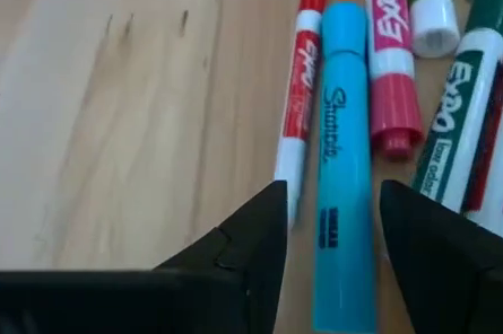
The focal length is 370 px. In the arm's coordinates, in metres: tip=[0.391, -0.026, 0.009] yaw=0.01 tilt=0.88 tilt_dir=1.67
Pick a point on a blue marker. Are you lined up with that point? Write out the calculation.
Blue marker: at (343, 308)
Spot straight below the gripper: (338, 200)
Offset right in the image ≈ 0.000 m
Offset up in the image ≈ -0.029 m
Image right, in the arm's axes = (cos(yaw), sin(yaw)) = (cos(0.01), sin(0.01)) = (1.000, 0.010)
Image up, in the arm's axes = (-sin(yaw), cos(yaw)) = (-0.010, 1.000)
Move = offset right × image right + offset up × image up = 0.000 × (1.000, 0.010) + (-0.029) × (-0.010, 1.000) = (0.000, -0.029) m
Target = tip + move = (0.391, -0.026) + (0.000, -0.029) = (0.391, -0.055) m
Length of the move = √(0.000² + (-0.029)²) = 0.029 m
Lined up (within 0.02 m)? 0.029 ≥ 0.02, so no
